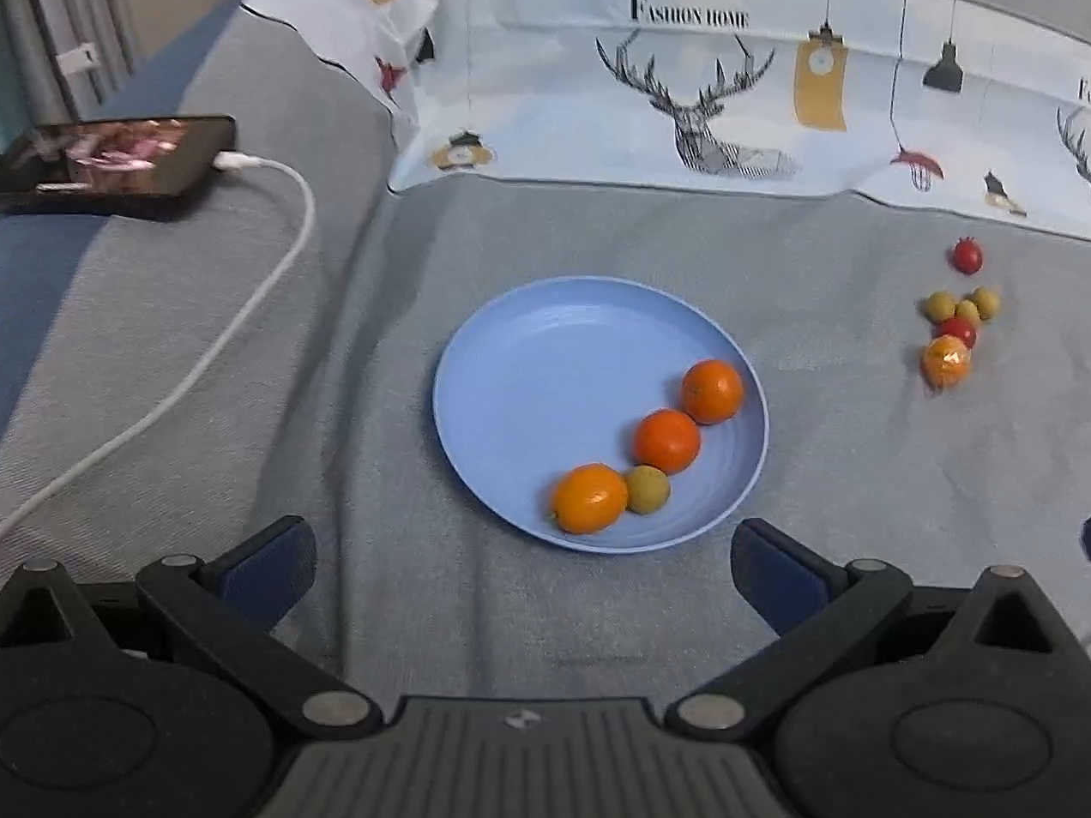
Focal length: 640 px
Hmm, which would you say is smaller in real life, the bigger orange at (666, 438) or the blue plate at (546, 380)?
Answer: bigger orange
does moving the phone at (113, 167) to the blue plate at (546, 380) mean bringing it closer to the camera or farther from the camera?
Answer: farther
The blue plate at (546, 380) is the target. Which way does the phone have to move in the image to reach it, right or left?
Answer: right
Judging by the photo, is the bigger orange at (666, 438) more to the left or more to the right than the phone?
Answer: right
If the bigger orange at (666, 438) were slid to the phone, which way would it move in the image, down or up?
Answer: up
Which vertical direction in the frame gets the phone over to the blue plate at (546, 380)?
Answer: down
